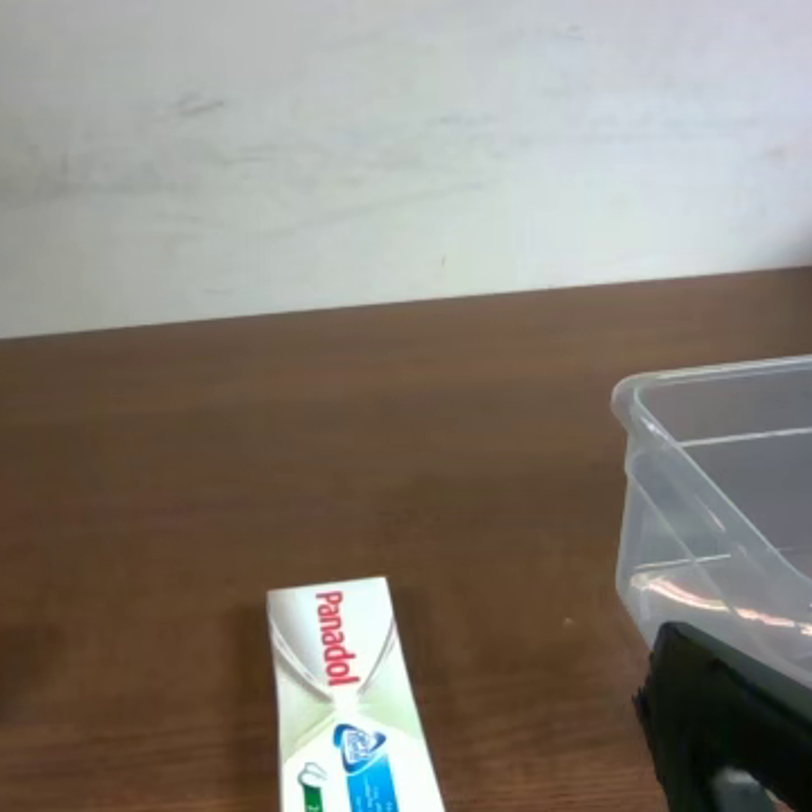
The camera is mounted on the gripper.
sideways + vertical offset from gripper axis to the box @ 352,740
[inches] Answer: right: 0.7, then down: 5.1
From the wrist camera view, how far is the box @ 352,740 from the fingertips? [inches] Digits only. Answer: 6.4
